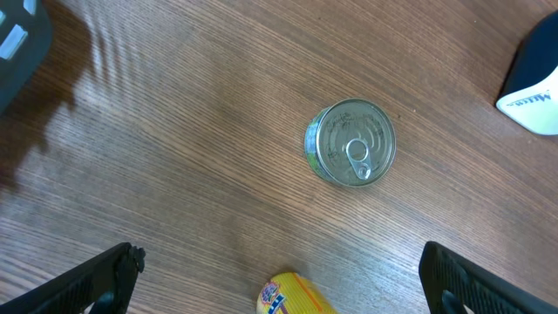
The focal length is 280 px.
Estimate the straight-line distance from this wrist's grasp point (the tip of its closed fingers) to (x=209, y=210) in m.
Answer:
0.157

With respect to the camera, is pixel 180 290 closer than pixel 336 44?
Yes

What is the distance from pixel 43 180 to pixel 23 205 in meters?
0.022

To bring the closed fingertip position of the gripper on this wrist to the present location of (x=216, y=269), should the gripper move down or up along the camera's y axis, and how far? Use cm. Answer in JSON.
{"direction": "down", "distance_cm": 6.3}

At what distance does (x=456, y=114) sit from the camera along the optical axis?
12.13 inches

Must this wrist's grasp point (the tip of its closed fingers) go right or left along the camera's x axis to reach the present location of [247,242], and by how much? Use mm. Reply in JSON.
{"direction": "left", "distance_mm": 27}

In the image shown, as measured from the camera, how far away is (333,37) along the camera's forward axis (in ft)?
0.893

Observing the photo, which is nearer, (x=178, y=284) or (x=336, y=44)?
(x=178, y=284)

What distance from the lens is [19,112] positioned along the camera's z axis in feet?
0.679

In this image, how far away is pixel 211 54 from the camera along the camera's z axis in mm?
243

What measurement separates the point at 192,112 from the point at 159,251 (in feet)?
0.386

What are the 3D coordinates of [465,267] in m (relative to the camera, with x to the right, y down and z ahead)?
(0.049, 0.029, 0.074)

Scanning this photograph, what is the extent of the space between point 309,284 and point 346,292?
0.214 feet

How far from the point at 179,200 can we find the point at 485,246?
13.10 inches

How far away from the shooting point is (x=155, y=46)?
232 millimetres

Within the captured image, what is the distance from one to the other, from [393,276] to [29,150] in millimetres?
337

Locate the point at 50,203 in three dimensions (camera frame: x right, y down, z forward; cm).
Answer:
(-17.3, 3.5, 21.2)

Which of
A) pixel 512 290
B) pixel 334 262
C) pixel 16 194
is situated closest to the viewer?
pixel 512 290

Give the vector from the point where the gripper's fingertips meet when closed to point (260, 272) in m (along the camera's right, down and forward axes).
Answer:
(-0.016, 0.069, 0.156)

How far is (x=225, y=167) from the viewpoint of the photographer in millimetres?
245

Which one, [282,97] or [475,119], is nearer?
[282,97]

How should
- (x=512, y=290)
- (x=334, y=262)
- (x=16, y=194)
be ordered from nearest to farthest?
(x=512, y=290) < (x=16, y=194) < (x=334, y=262)

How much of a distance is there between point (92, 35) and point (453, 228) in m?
0.389

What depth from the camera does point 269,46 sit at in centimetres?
25.6

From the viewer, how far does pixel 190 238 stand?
237mm

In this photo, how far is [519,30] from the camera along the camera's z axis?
333mm

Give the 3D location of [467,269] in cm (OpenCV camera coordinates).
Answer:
(4.9, 2.9, 7.2)
